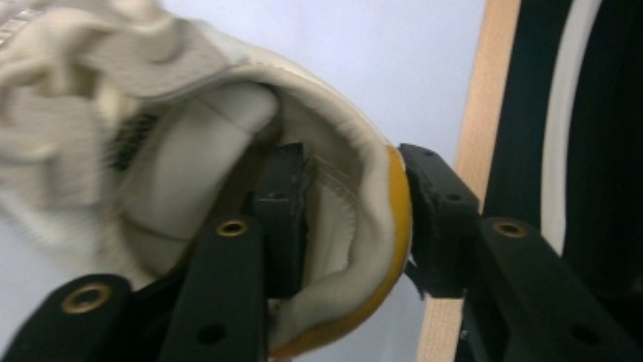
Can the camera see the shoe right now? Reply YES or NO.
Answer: YES
